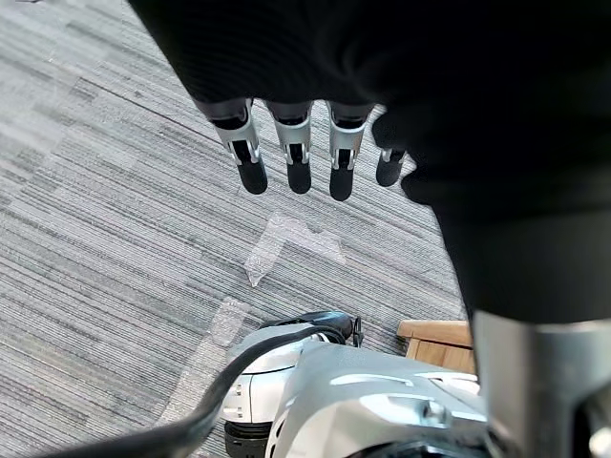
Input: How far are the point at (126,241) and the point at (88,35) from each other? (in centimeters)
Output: approx. 51.7cm
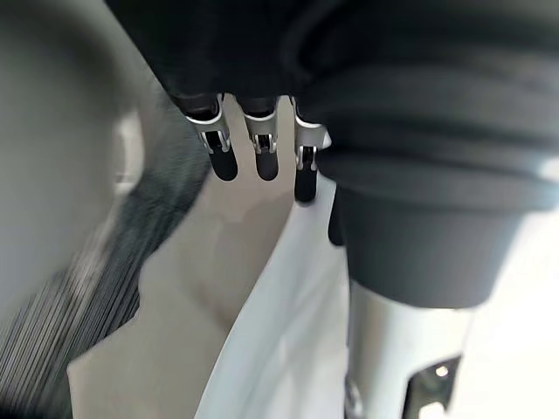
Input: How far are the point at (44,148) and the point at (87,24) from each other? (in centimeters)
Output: approx. 7.6cm
